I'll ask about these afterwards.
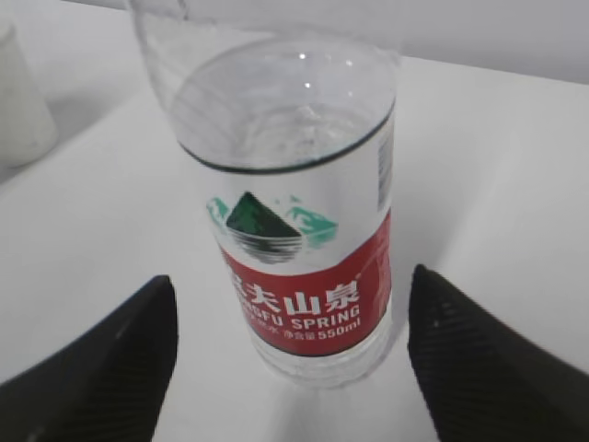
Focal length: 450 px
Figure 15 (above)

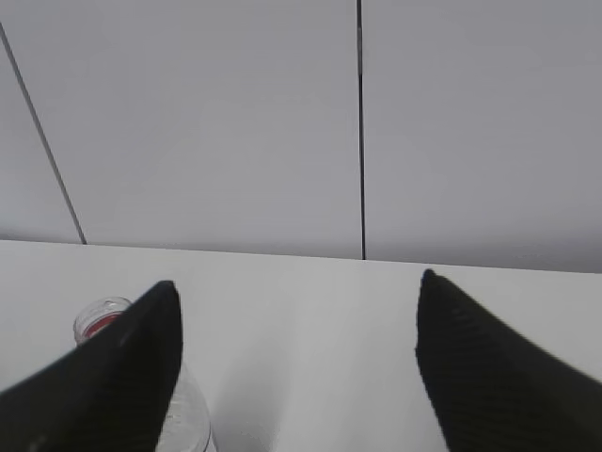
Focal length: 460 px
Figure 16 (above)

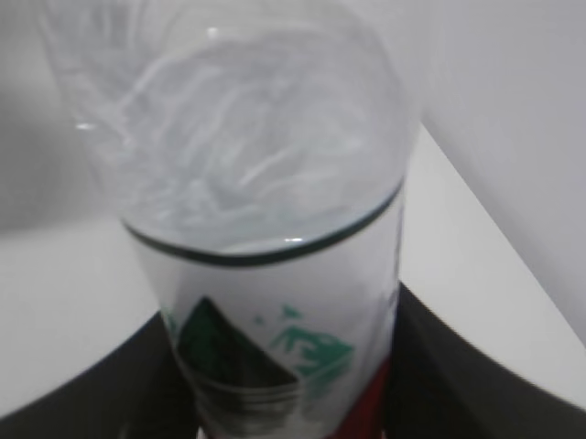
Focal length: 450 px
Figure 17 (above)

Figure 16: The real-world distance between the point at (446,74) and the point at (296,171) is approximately 19.9 centimeters.
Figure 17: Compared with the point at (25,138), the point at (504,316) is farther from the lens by 10.3 centimeters.
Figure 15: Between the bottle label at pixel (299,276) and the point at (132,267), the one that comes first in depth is the bottle label at pixel (299,276).
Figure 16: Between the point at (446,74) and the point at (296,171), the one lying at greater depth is the point at (296,171).
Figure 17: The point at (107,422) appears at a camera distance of 6.1 centimeters.
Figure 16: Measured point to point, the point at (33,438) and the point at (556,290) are 55.1 centimeters apart.
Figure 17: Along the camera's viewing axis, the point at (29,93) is 20.8 centimeters out.
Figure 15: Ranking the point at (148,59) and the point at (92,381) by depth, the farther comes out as the point at (148,59).
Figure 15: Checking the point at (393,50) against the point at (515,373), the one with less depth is the point at (515,373).
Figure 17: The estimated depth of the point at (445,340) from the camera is 8.3 centimeters.
